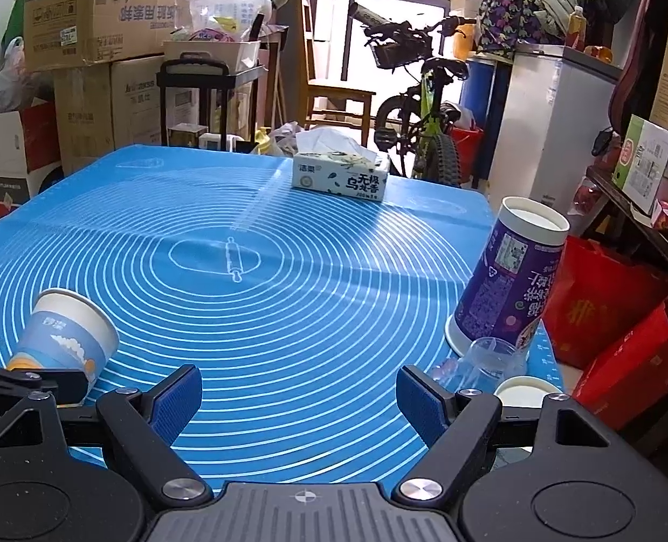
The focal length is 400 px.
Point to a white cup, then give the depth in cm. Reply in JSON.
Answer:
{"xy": [525, 390], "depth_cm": 18.3}

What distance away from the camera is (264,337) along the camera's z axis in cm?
30.9

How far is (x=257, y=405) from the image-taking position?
25.2 cm

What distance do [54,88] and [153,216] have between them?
75.8 cm

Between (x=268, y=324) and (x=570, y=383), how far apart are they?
97.4 centimetres

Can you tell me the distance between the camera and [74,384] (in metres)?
0.175

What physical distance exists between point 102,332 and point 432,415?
0.705ft

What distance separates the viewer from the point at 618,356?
0.709m

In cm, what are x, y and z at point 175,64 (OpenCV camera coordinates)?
(-36.7, -49.4, 81.1)

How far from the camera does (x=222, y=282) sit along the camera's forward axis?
363 mm

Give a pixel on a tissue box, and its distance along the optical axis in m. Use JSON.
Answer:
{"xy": [342, 176], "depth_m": 0.550}

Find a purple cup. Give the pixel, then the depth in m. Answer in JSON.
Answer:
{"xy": [506, 279], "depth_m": 0.274}

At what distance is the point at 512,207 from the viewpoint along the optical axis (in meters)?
0.279

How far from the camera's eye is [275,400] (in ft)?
0.846

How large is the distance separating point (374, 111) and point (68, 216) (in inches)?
66.25

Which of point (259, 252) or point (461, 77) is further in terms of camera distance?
point (461, 77)

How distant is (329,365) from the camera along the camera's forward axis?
29.2 cm

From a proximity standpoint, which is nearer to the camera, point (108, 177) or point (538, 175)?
point (108, 177)

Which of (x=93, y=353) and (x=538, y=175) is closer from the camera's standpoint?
(x=93, y=353)

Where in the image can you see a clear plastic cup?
(490, 360)

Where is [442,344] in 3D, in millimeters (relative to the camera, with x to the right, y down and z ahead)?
(92, 61, 326)
